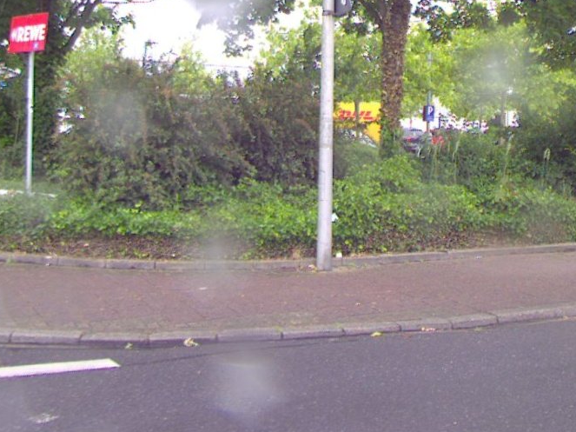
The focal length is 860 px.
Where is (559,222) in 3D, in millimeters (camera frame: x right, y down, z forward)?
(3575, 78, 11302)

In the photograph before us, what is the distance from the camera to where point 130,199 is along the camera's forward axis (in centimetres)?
954

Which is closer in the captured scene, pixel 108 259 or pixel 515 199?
pixel 108 259

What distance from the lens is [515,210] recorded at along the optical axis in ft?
35.6

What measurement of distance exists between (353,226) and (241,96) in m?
2.73

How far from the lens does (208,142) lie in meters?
10.5

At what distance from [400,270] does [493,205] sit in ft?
7.75

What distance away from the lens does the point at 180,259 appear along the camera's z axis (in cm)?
889

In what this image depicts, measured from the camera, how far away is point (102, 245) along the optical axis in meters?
8.95

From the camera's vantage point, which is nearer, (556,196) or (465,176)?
(556,196)

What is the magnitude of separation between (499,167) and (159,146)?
4.28 meters

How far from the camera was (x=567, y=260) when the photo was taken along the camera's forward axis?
9.70m

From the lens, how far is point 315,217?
9.06 metres

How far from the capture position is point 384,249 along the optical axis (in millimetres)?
9697

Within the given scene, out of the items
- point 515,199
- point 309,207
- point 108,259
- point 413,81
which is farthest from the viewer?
point 413,81

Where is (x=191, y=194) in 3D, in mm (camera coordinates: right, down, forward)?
(-1134, -256, 10043)

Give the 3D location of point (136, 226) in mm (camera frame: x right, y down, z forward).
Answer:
(-1580, 96, 8986)

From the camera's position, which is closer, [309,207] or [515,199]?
[309,207]

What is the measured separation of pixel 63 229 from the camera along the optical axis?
29.7 feet

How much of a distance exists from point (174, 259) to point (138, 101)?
213cm

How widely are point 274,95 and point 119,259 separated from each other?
3.40 metres

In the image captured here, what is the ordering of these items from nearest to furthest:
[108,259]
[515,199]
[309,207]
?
[108,259] → [309,207] → [515,199]

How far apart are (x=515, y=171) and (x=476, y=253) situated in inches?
119
